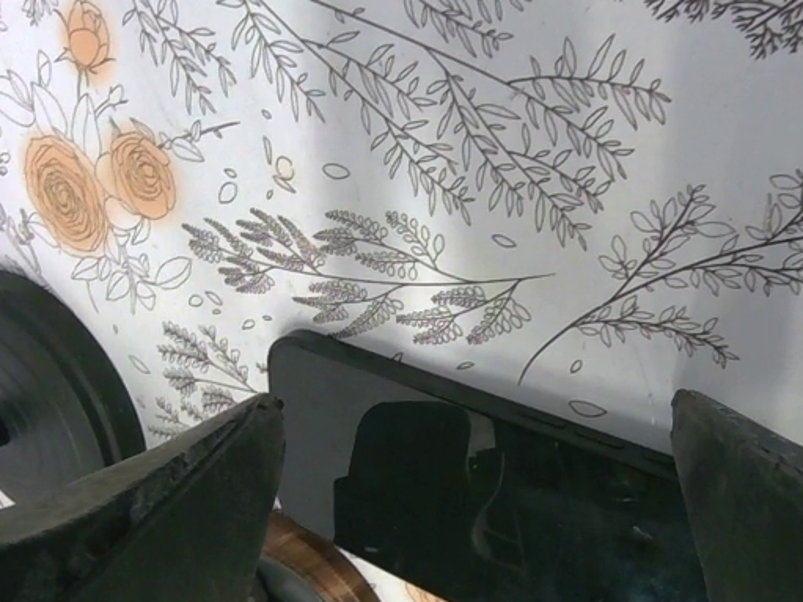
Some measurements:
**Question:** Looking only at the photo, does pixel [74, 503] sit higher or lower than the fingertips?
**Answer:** lower

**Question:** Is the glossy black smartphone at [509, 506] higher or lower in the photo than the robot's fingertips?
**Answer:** lower

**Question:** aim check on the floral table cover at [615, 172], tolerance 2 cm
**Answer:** no

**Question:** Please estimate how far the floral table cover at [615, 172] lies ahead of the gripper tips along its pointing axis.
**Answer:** about 3.1 cm

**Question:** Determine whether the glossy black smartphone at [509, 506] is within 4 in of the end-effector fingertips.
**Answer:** yes

